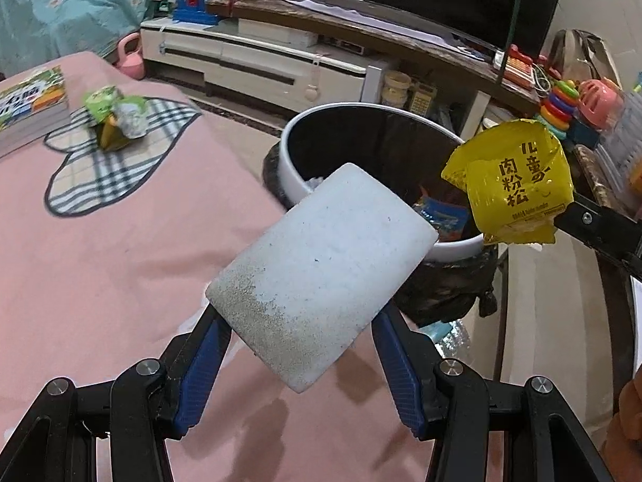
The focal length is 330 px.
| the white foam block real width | 5cm. |
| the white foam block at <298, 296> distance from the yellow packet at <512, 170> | 10cm. |
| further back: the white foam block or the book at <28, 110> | The book. |
